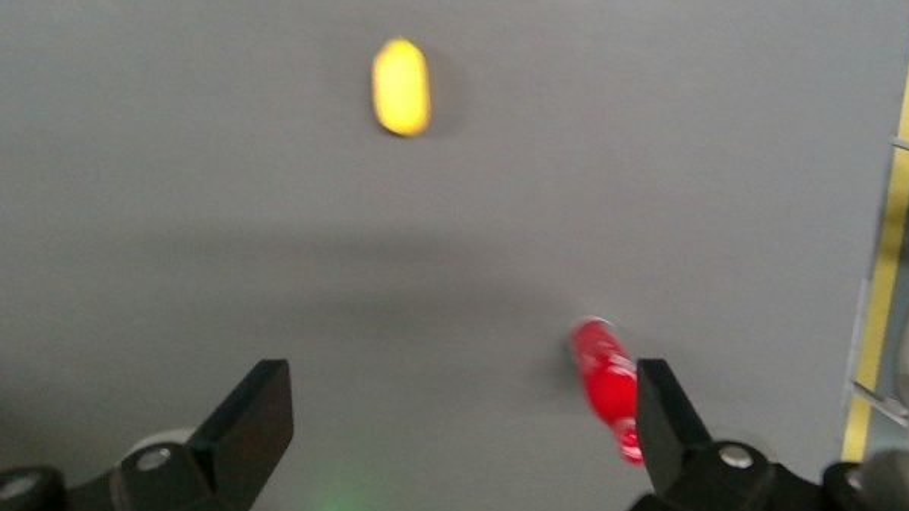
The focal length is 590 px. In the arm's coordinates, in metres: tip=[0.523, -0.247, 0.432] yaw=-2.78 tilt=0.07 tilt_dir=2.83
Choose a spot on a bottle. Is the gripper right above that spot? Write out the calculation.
Bottle: pixel (605, 367)
Spot straight below the gripper: (461, 147)
Gap right in the picture ≈ 0.124 m
Gap up in the picture ≈ -0.191 m
Picture right, in the arm's axes = (cos(yaw), sin(yaw)) = (cos(-2.78), sin(-2.78)) = (-0.935, -0.354)
Picture up, in the arm's axes = (-sin(yaw), cos(yaw)) = (0.354, -0.935)
Move = gap right * picture right + gap up * picture up = 0.124 * (-0.935, -0.354) + (-0.191) * (0.354, -0.935) = (-0.184, 0.135) m
Goal = tip + move = (0.523, -0.247) + (-0.184, 0.135) = (0.339, -0.112) m
Distance to move = sqrt((-0.184)^2 + 0.135^2) = 0.228 m
Lined up (within 0.02 m)? 0.228 >= 0.02, so no
